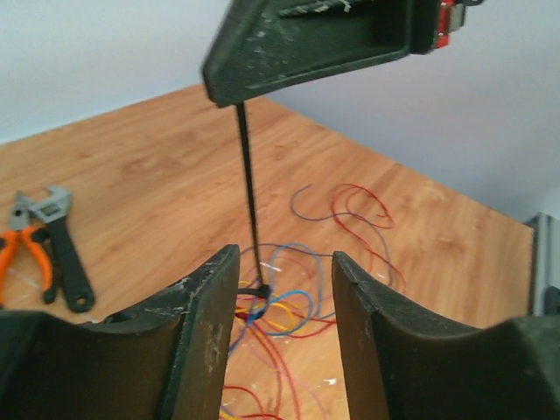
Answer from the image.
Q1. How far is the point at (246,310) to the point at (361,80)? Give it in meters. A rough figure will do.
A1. 0.54m

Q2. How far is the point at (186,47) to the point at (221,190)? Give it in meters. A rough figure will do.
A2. 0.38m

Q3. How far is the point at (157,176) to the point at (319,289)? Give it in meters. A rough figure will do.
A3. 0.28m

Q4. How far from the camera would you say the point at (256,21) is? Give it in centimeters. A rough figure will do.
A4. 11cm

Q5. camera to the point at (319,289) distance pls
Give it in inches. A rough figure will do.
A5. 16in

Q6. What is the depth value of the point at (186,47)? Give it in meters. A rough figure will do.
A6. 0.70m

